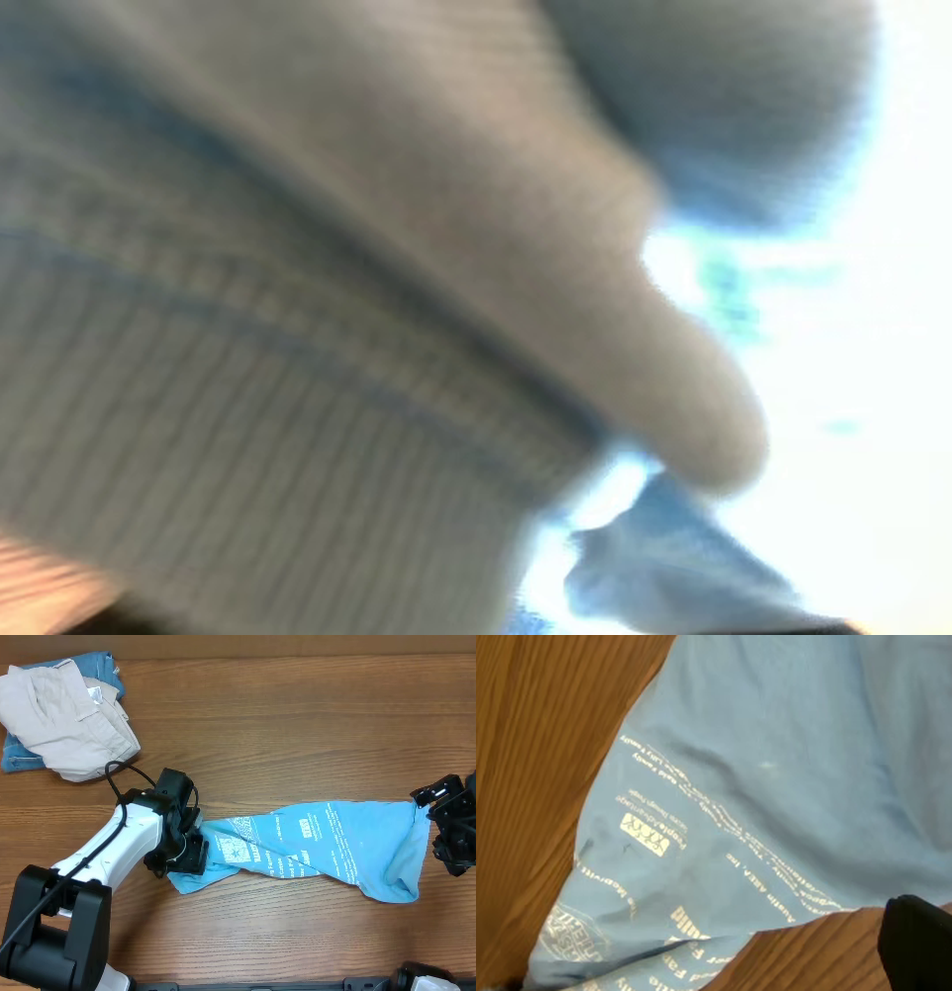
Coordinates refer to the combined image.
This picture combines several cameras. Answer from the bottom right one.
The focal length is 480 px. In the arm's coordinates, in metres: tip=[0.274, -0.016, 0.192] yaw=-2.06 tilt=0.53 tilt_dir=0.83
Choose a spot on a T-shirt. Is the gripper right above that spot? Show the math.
T-shirt: at (809, 747)
Going straight down, the gripper lands at: (842, 715)
Offset right in the image ≈ -0.016 m
Offset up in the image ≈ -0.022 m
Image right, in the arm's axes = (cos(yaw), sin(yaw)) = (cos(-2.06), sin(-2.06)) = (-0.470, -0.883)
Image up, in the arm's axes = (-sin(yaw), cos(yaw)) = (0.883, -0.470)
Move = offset right × image right + offset up × image up = -0.016 × (-0.470, -0.883) + (-0.022) × (0.883, -0.470) = (-0.012, 0.024) m
Target = tip + move = (0.274, -0.016) + (-0.012, 0.024) = (0.262, 0.008) m
Length of the move = √((-0.012)² + 0.024²) = 0.027 m
Lined up (within 0.02 m)? 0.027 ≥ 0.02, so no
